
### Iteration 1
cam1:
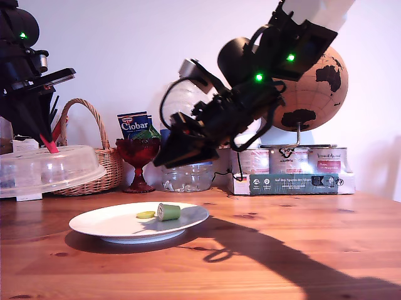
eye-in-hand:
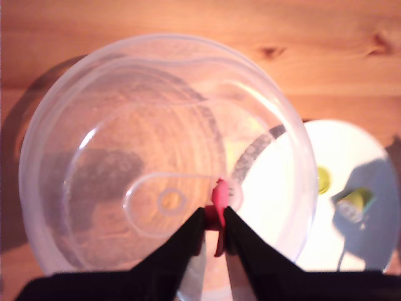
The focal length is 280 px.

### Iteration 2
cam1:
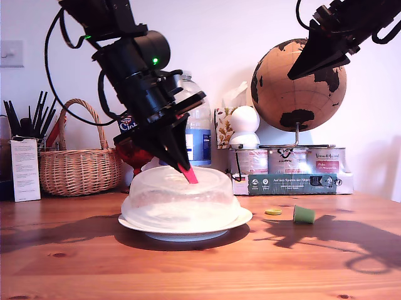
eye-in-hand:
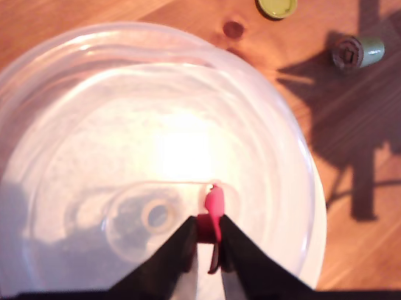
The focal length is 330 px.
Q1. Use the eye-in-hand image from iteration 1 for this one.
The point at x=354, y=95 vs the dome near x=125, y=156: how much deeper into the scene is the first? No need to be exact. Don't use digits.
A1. eight centimetres

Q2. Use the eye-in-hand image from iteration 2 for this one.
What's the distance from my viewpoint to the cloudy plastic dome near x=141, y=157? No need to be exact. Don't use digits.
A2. nineteen centimetres


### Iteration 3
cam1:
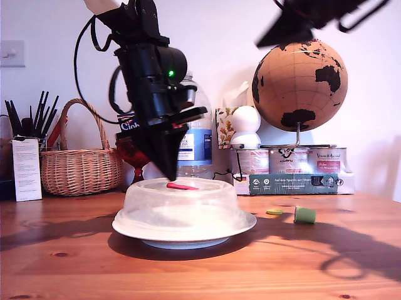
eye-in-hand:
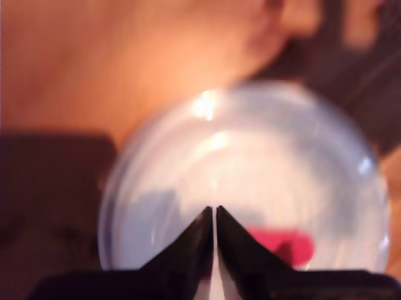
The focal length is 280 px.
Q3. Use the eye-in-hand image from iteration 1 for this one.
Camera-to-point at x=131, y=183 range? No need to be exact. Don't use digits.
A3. twenty-five centimetres

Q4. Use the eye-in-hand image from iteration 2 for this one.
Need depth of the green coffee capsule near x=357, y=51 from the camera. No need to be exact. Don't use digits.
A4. twenty-four centimetres

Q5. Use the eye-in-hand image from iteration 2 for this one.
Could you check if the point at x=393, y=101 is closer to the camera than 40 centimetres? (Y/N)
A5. Y

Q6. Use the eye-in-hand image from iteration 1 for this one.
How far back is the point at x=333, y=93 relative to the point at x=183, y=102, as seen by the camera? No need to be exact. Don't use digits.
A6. five centimetres

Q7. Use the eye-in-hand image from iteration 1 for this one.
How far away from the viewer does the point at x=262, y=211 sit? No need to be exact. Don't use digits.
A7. twenty-eight centimetres

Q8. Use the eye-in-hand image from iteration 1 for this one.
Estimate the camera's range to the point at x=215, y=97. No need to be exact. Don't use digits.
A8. twenty-seven centimetres

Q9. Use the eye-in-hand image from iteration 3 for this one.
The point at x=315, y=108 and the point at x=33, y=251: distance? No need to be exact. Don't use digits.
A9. twenty-two centimetres

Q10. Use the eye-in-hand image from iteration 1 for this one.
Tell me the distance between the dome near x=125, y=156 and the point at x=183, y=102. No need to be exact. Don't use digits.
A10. seven centimetres

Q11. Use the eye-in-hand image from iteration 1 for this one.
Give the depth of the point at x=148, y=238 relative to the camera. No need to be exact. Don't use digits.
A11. twenty-six centimetres

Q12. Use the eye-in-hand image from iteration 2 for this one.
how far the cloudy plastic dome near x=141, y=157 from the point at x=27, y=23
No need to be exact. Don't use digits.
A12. eleven centimetres

